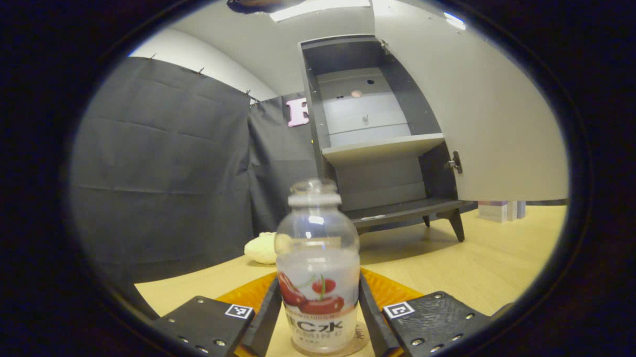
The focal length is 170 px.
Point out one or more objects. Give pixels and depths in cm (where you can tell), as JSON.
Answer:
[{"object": "dark grey cabinet", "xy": [383, 150], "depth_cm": 43.9}, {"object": "round brown coaster", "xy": [354, 349]}, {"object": "clear plastic bottle", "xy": [316, 271]}]

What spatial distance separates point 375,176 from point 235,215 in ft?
2.88

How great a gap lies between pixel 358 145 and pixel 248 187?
3.171ft

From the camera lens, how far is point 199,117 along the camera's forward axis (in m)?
0.90

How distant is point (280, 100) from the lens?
57.73 inches

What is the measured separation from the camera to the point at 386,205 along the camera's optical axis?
0.62 meters

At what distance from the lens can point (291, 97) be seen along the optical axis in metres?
1.45

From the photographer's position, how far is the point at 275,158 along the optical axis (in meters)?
1.18

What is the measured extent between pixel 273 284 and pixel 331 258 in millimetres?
52

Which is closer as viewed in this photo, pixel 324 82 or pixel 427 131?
pixel 427 131

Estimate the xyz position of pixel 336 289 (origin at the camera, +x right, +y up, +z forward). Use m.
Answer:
(0.012, -0.078, 0.082)

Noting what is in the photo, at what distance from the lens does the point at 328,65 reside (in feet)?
2.37

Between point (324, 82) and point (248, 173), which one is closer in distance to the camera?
point (324, 82)

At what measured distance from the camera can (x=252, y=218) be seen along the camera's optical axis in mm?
1104

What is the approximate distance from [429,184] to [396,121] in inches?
13.85

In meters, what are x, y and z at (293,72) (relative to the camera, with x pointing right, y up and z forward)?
(-0.436, 2.238, 2.489)

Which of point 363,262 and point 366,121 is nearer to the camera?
point 363,262

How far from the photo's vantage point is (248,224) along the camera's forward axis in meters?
1.02
